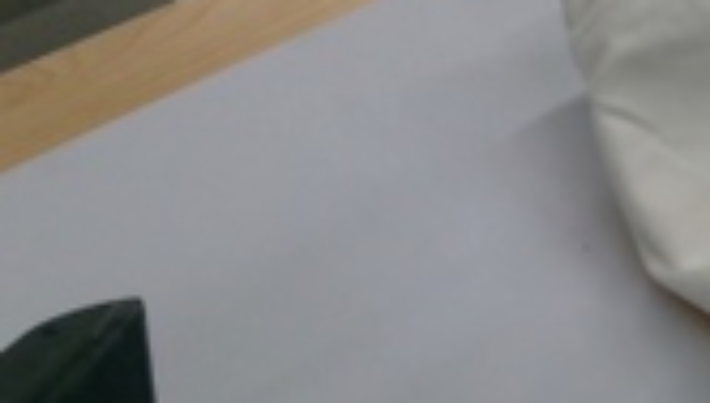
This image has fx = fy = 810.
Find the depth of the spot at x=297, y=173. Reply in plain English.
33 centimetres, roughly.

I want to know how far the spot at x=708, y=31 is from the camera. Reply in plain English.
25 centimetres, roughly.

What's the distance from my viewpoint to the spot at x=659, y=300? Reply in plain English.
It's 27 centimetres away.

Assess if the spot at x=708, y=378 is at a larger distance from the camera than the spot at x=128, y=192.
no

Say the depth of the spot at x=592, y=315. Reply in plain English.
That's 27 centimetres.

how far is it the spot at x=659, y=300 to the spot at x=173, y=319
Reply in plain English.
17 centimetres or so.

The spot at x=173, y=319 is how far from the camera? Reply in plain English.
It's about 28 centimetres away.

